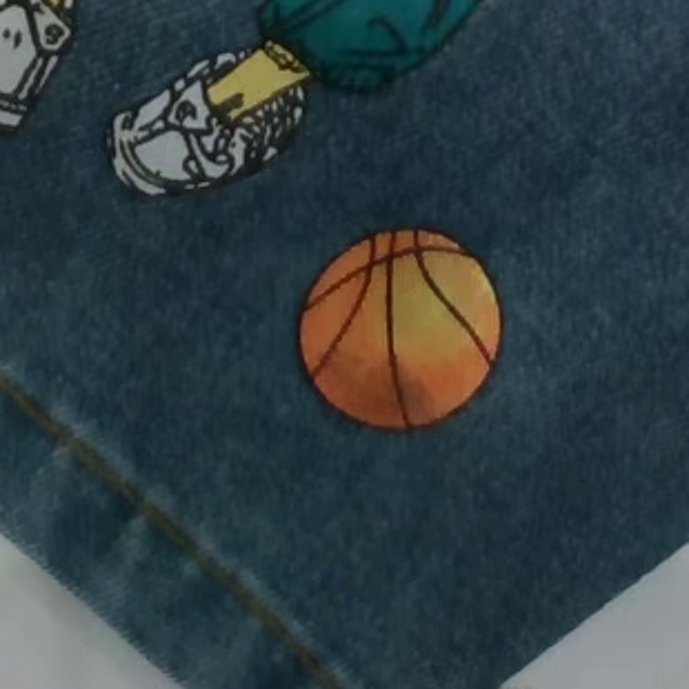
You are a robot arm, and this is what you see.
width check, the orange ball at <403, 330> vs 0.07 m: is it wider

No

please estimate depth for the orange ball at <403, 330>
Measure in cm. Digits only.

19.1

